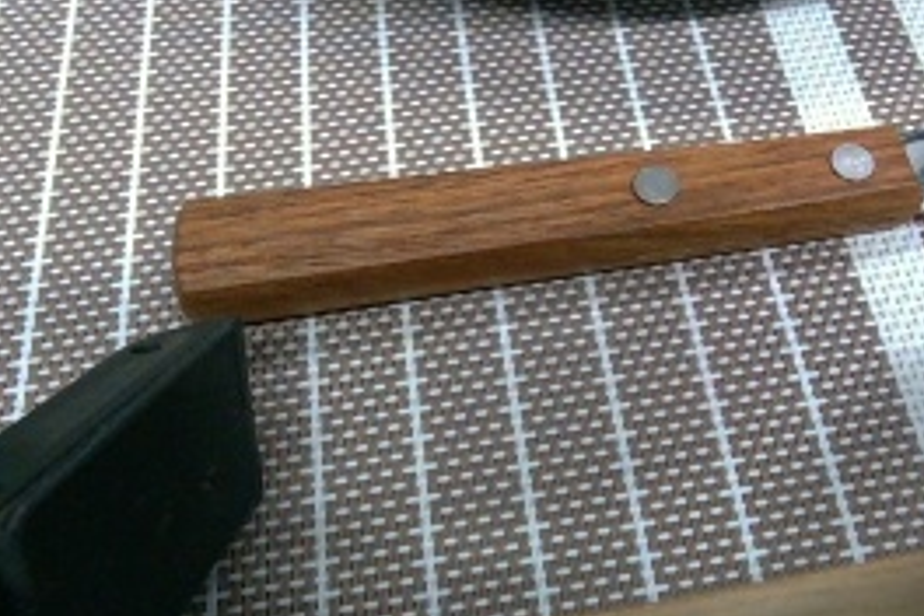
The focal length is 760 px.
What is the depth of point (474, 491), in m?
0.095
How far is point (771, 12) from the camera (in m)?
0.127
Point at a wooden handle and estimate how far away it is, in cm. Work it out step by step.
Pixel: (551, 222)
Edges: (173, 267), (913, 180)
Apparent span = √((913 - 173)² + (267 - 180)²) = 745 px
Actual span ≈ 9.7 cm
Distance from the camera = focal length · actual span / apparent span = 760 · 9.7 / 745 = 9.9 cm
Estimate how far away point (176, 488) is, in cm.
7.0
